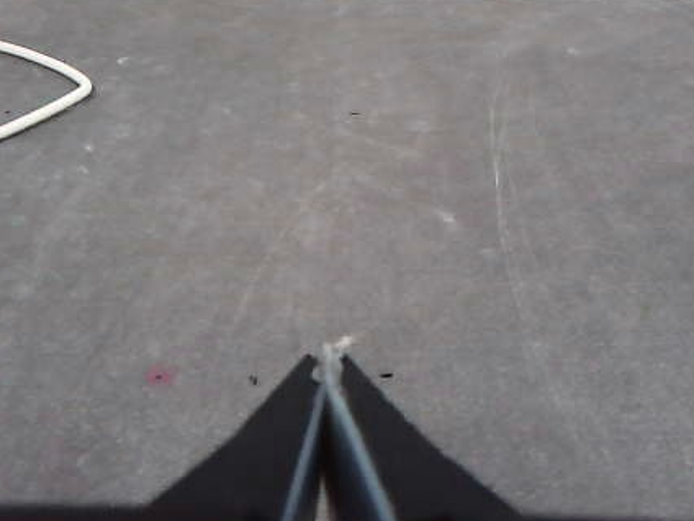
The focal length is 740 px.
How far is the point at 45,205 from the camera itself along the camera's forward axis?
383 mm

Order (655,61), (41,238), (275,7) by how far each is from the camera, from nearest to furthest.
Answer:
(41,238) → (655,61) → (275,7)

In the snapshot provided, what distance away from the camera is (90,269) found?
1.120ft

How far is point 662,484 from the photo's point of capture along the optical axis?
0.261 meters

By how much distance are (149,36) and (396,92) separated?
8.53 inches

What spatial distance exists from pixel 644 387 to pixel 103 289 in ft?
0.761

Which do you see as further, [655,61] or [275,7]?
[275,7]

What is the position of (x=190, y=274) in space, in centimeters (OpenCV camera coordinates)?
(-7.3, 0.6, 34.3)

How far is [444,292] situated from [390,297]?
0.025m

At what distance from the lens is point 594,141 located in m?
0.465

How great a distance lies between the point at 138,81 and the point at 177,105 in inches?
2.05

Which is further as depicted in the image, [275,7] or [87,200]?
[275,7]

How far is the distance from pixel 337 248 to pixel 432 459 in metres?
0.274

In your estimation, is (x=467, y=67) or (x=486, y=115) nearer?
(x=486, y=115)

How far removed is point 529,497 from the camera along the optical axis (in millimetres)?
254

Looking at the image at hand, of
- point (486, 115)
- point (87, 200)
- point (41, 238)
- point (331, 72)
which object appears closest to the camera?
point (41, 238)

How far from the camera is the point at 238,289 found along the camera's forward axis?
33.5 cm

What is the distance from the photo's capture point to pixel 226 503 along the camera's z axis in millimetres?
81

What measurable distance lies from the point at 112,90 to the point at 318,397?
444 mm

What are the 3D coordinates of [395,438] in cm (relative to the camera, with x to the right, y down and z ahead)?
(0.6, 2.3, 9.8)

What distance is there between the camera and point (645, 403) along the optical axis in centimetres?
29.0

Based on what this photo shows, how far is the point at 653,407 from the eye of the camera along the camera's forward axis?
0.289m

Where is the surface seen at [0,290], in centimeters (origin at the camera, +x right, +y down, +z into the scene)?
(-15.3, 1.3, 32.7)
